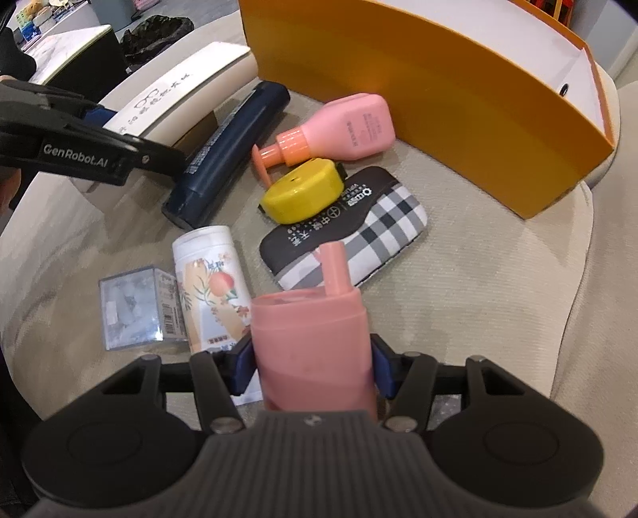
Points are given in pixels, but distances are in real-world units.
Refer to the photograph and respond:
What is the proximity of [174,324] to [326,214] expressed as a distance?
115 millimetres

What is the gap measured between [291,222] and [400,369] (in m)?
0.111

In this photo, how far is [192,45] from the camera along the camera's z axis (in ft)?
0.986

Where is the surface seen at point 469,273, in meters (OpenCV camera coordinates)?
(0.111, 0.002, 0.198)

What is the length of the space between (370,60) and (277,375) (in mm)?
197

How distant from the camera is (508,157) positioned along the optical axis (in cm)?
16.3

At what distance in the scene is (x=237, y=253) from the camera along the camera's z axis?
7.73 inches

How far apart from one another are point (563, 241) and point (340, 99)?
24.0 centimetres

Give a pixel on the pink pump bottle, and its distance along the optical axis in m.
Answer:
[347,130], 0.180 m

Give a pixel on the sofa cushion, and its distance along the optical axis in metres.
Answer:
[498,299], 0.193 metres

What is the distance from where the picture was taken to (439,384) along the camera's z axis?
86 mm

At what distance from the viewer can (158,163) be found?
0.146 metres

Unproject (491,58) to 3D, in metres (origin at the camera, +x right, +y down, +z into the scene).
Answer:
(0.097, -0.118, 0.113)

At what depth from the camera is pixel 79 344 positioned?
181 millimetres

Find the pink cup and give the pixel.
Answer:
(311, 354)

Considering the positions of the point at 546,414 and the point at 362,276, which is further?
the point at 362,276

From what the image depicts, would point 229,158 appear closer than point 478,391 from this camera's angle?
No

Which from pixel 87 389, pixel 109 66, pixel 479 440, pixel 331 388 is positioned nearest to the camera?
pixel 479 440

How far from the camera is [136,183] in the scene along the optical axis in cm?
22.2

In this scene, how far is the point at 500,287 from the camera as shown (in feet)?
0.642
